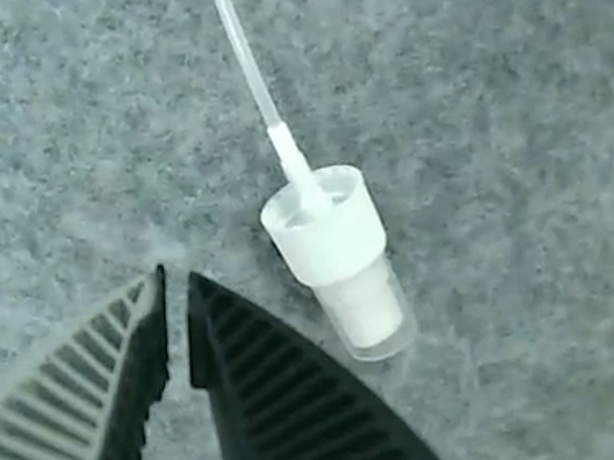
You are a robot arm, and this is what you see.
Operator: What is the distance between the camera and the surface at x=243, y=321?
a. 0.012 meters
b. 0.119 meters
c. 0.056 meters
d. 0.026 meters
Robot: b. 0.119 meters
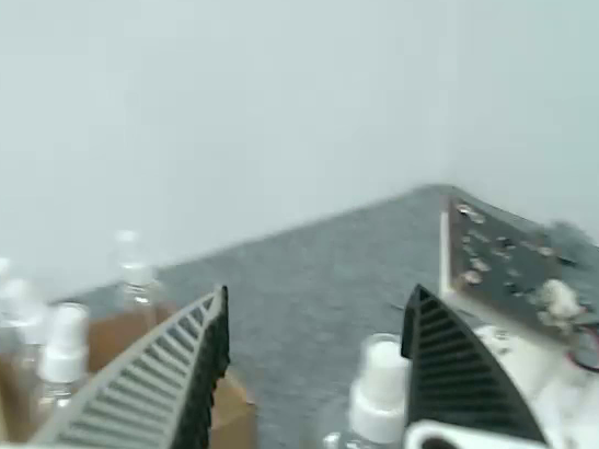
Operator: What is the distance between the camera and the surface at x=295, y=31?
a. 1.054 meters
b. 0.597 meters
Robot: b. 0.597 meters
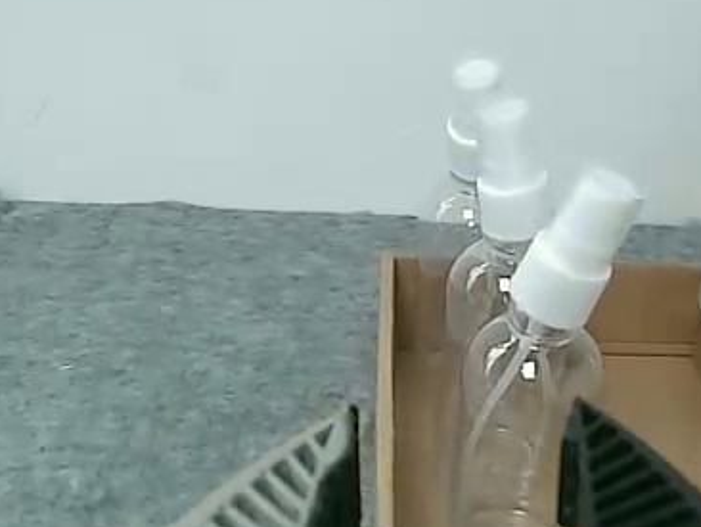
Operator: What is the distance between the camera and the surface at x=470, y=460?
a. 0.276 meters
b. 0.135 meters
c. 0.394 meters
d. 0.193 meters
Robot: a. 0.276 meters
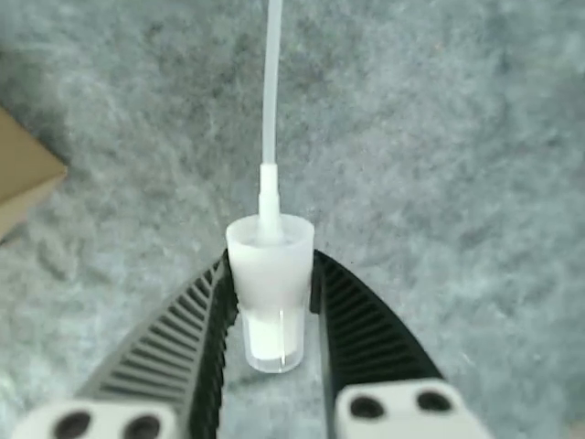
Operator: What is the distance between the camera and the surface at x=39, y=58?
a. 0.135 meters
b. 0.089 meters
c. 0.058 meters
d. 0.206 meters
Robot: a. 0.135 meters
